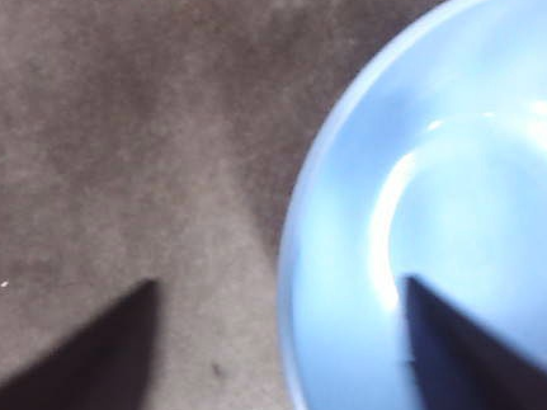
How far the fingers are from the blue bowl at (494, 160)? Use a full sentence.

Measured at the fingertips, my distance to the blue bowl at (494, 160) is 7.8cm.

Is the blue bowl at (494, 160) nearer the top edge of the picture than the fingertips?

Yes.

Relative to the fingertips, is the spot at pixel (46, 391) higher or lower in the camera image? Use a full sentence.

The spot at pixel (46, 391) is lower in the camera image.

